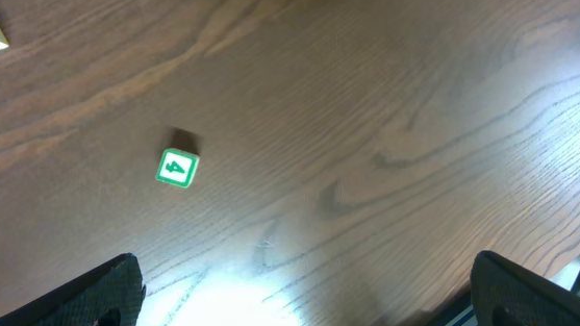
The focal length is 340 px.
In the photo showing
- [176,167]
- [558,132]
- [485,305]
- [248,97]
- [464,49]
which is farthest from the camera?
[558,132]

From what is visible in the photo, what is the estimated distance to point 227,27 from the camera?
339mm

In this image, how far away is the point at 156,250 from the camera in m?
0.342

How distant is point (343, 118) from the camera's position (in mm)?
365

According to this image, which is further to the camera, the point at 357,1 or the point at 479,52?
the point at 479,52

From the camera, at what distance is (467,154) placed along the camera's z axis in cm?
39.3

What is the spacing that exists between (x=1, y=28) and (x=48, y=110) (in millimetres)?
81

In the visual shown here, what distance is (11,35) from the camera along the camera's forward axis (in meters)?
0.308

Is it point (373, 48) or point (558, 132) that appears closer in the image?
point (373, 48)

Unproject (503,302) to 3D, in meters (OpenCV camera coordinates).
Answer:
(0.050, 0.032, 0.077)

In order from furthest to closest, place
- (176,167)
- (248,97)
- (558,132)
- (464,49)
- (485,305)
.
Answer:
(558,132) → (464,49) → (248,97) → (176,167) → (485,305)

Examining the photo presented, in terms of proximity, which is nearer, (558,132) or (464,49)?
(464,49)

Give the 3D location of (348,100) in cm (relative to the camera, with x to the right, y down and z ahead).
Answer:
(6.4, -6.8, 36.5)

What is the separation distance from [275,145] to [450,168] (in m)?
0.208

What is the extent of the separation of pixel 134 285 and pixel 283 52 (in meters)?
0.296

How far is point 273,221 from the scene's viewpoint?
36.0 centimetres

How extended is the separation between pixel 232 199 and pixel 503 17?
38.2 centimetres

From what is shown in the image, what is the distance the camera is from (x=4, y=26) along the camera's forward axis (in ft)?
1.006

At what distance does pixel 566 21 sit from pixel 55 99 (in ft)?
1.921

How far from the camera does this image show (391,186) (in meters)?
0.379

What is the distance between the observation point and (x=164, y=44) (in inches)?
12.99

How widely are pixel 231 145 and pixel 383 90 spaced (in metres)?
0.177

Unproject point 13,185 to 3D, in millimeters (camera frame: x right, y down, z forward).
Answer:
(-254, 21, 317)
